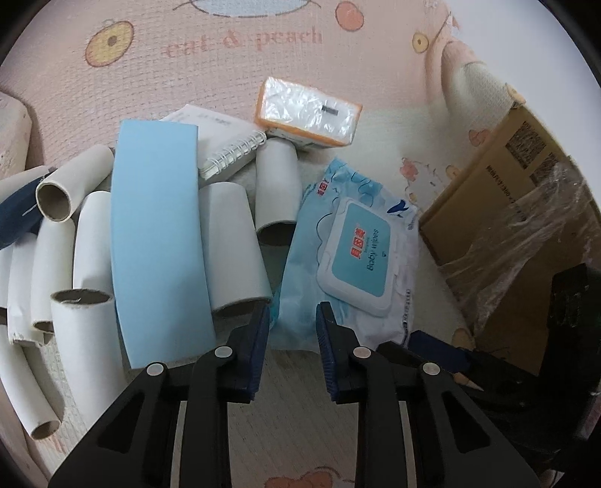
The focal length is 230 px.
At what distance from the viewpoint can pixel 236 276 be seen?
0.467ft

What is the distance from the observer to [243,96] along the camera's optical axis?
0.240 meters

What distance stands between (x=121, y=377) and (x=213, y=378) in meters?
0.084

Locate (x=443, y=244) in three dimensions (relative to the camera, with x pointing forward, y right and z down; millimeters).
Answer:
(220, 166, -7)

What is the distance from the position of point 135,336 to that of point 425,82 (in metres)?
0.616

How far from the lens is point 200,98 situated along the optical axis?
21.8 centimetres

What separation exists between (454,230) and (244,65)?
317 mm

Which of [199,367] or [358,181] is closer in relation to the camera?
[199,367]

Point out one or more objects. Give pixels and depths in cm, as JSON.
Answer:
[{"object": "rigid flip lid", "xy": [349, 259], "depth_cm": 15.0}, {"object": "white spiral-bound notebook", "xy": [225, 146], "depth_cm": 16.9}, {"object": "pink cartoon-printed play mat", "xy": [225, 68], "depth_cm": 21.0}, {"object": "long pale-blue flat box", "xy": [158, 239], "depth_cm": 11.6}]

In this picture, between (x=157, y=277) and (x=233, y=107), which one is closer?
(x=157, y=277)

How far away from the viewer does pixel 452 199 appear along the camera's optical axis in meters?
0.193

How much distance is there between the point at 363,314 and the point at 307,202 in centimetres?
9.2

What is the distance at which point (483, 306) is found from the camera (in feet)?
0.546

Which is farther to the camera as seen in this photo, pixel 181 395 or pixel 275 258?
pixel 275 258

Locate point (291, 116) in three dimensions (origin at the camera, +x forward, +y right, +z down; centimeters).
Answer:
(16.2, -0.3, -10.7)

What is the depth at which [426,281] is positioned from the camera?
0.221 m

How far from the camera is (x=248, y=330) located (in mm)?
91

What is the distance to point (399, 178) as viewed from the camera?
29.9 cm
